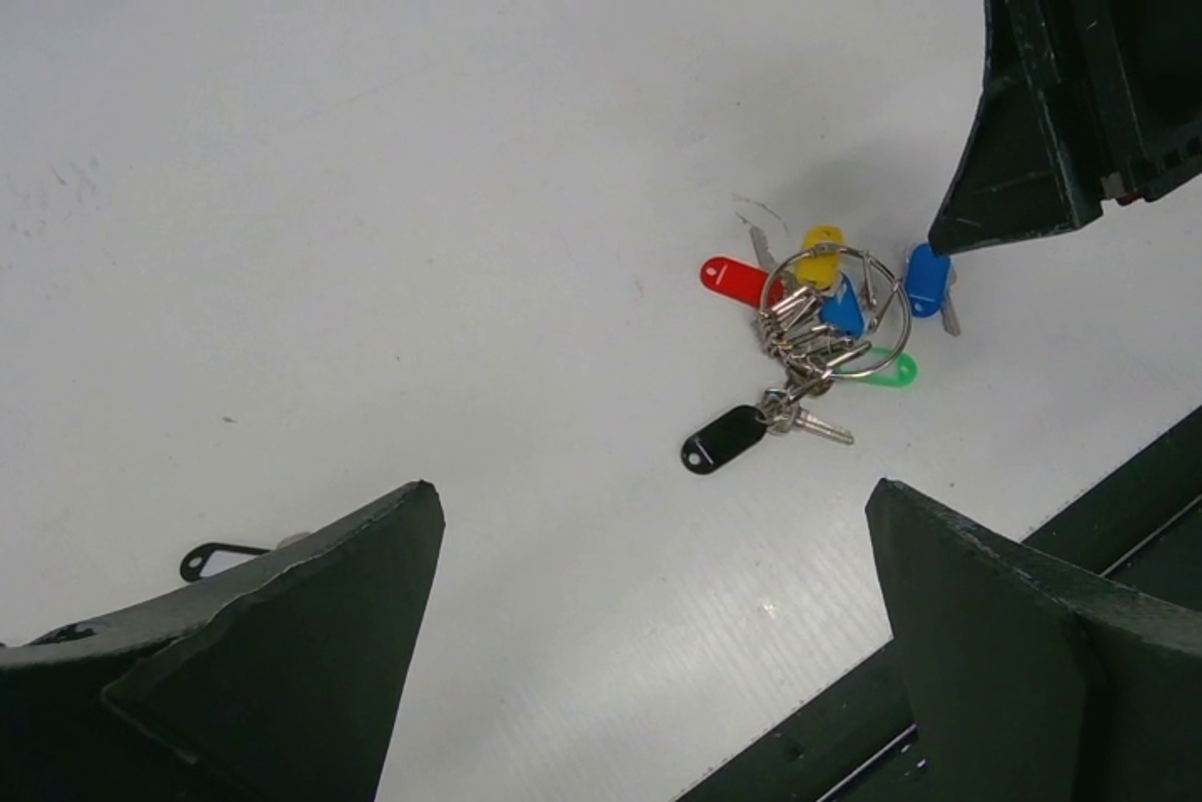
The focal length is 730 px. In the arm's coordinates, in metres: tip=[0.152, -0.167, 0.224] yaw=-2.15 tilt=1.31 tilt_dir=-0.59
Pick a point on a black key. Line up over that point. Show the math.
Black key: at (723, 438)
Going straight down, the gripper lands at: (650, 635)
Offset right in the picture ≈ 0.036 m
Offset up in the picture ≈ 0.097 m
Picture right, in the arm's axes = (cos(yaw), sin(yaw)) = (cos(-2.15), sin(-2.15)) = (-0.547, -0.837)
Picture up, in the arm's axes = (-sin(yaw), cos(yaw)) = (0.837, -0.547)
Move = offset right × picture right + offset up × picture up = 0.036 × (-0.547, -0.837) + 0.097 × (0.837, -0.547) = (0.061, -0.083) m
Goal = tip + move = (0.152, -0.167) + (0.061, -0.083) = (0.213, -0.250) m
Length of the move = √(0.061² + (-0.083)²) = 0.103 m
Already lined up (within 0.02 m)? 0.103 ≥ 0.02, so no
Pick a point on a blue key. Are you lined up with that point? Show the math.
Blue key: at (927, 278)
Going straight down, the gripper lands at: (650, 635)
Offset right in the picture ≈ 0.154 m
Offset up in the picture ≈ 0.195 m
Picture right, in the arm's axes = (cos(yaw), sin(yaw)) = (cos(-2.15), sin(-2.15)) = (-0.547, -0.837)
Picture up, in the arm's axes = (-sin(yaw), cos(yaw)) = (0.837, -0.547)
Move = offset right × picture right + offset up × picture up = 0.154 × (-0.547, -0.837) + 0.195 × (0.837, -0.547) = (0.079, -0.236) m
Goal = tip + move = (0.152, -0.167) + (0.079, -0.236) = (0.231, -0.403) m
Length of the move = √(0.079² + (-0.236)²) = 0.249 m
Lined up (within 0.02 m)? 0.249 ≥ 0.02, so no
